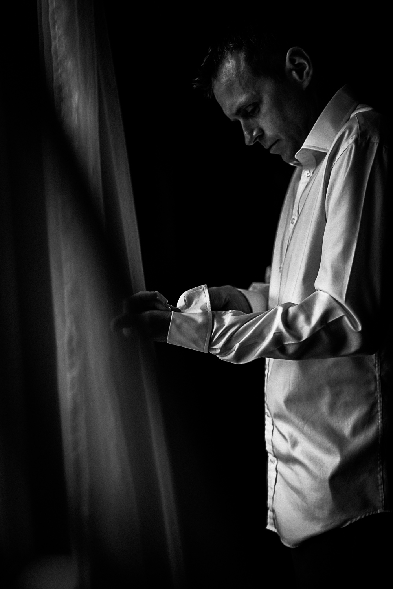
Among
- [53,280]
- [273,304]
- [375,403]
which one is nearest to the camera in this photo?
[53,280]

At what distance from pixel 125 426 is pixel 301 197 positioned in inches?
27.5

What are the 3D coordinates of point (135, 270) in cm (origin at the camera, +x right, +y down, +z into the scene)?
(-14, -6, 108)

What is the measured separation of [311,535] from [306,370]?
14.5 inches

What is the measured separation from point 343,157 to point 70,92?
54 centimetres

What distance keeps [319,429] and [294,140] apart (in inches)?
27.1

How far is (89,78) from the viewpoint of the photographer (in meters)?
0.94

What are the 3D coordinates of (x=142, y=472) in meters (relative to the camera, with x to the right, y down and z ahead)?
(-0.13, 0.42, 1.09)

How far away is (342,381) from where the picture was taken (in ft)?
3.41

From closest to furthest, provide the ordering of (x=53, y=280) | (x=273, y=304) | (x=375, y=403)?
(x=53, y=280)
(x=375, y=403)
(x=273, y=304)

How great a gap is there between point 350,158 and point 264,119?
30cm

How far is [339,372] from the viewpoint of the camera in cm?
104

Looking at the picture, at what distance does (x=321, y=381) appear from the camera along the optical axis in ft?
3.43

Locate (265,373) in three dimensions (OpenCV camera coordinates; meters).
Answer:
(0.18, 0.21, 1.23)

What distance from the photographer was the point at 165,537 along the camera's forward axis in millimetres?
1167

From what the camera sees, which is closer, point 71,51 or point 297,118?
point 71,51

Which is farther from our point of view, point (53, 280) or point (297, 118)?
point (297, 118)

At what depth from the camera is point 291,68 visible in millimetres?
1083

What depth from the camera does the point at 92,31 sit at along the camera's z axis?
974 mm

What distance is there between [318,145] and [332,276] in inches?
14.1

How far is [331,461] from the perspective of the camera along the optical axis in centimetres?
102

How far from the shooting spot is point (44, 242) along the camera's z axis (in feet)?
2.72

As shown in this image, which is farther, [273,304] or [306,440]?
[273,304]
